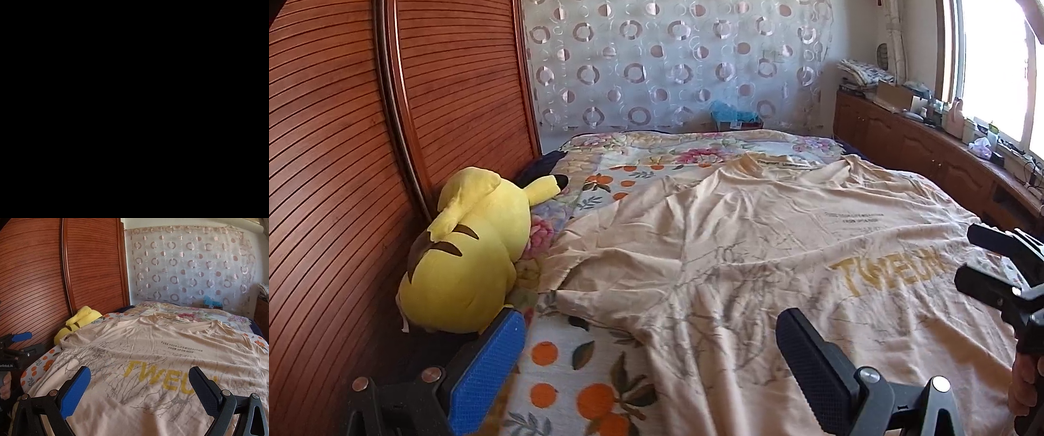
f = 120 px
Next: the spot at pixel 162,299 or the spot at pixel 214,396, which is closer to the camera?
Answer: The spot at pixel 214,396.
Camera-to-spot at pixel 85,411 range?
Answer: About 146 millimeters.
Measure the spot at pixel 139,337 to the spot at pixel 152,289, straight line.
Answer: About 1918 millimeters.
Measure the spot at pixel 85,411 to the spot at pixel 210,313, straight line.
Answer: About 1330 millimeters.
